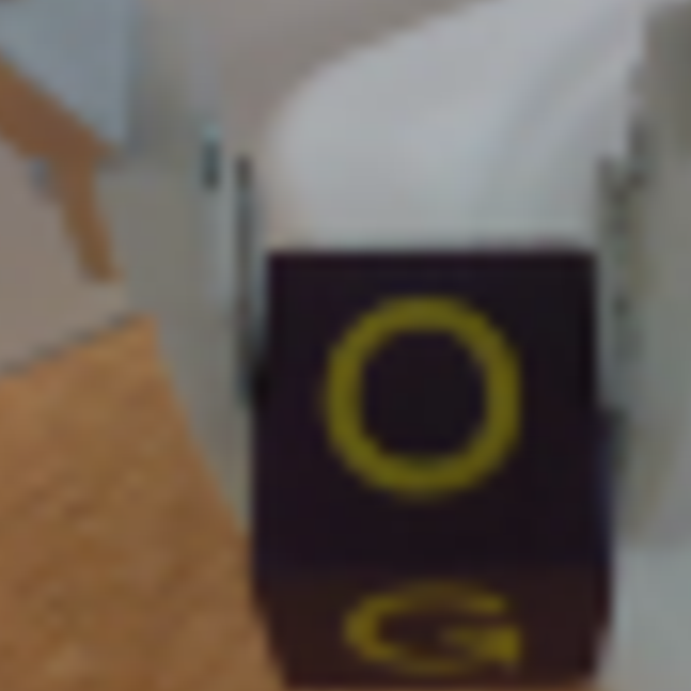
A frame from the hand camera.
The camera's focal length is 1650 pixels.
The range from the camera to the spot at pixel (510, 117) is 0.302 m.
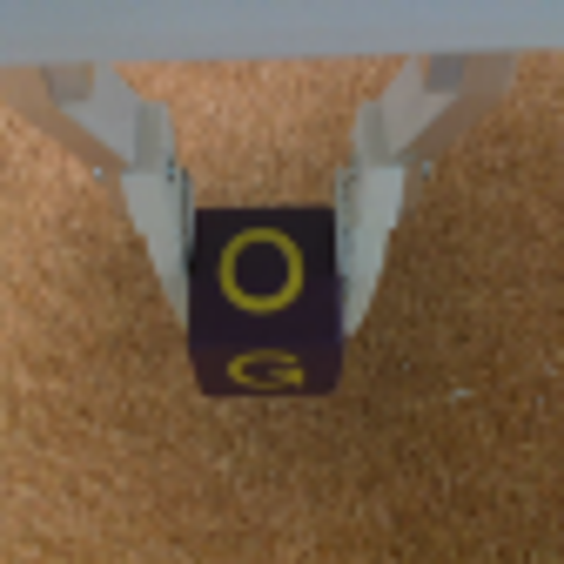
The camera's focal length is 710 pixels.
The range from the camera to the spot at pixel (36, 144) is 0.251 m.
